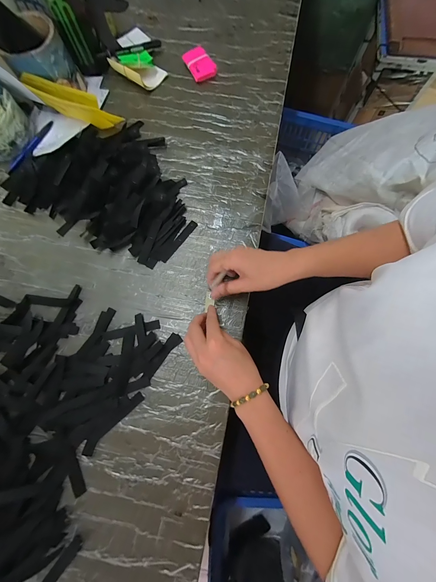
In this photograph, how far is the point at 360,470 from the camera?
173 millimetres

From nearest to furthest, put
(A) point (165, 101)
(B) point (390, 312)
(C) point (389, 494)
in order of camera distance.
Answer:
(C) point (389, 494) → (B) point (390, 312) → (A) point (165, 101)

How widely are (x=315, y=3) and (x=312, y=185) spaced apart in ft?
2.83

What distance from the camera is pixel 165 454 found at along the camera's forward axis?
0.35 meters

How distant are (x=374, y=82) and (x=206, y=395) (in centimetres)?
122.0

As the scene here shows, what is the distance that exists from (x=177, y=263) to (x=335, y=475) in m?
0.34

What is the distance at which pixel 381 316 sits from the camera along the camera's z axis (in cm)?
21.7

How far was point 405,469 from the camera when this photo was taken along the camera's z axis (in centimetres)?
15.4

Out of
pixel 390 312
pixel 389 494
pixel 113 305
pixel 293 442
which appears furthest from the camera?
pixel 113 305

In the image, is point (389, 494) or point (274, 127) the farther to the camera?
point (274, 127)

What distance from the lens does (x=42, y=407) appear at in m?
0.36

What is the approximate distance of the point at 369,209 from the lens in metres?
0.52

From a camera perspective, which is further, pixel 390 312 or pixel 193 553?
pixel 193 553

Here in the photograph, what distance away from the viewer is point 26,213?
44.7 cm

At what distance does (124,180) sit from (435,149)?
2.125 feet

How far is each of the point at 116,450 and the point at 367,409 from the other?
339mm

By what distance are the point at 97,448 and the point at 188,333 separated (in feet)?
0.70

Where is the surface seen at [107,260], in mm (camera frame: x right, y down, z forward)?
(-194, -53, 427)

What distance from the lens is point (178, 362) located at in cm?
38.2

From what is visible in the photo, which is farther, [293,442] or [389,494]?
[293,442]

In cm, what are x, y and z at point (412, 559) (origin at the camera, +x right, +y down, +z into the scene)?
(11.1, 15.3, 13.9)

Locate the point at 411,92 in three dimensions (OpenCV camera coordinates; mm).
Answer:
(731, -749, 922)

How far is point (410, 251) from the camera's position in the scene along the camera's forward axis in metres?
0.33
